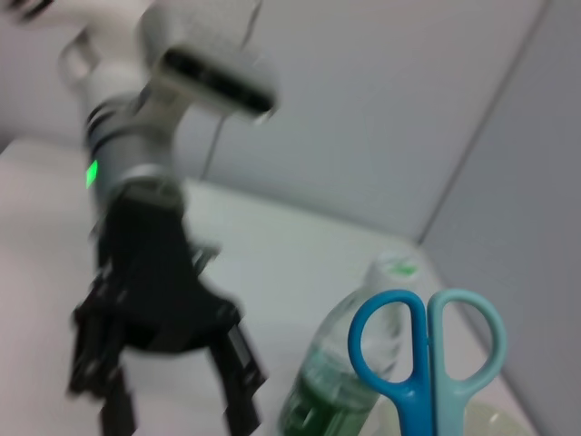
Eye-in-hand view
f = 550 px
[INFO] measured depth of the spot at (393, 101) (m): 0.767
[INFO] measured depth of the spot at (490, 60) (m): 0.754
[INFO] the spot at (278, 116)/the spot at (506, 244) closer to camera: spot at (506, 244)
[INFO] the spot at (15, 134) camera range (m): 0.712
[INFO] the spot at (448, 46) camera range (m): 0.741
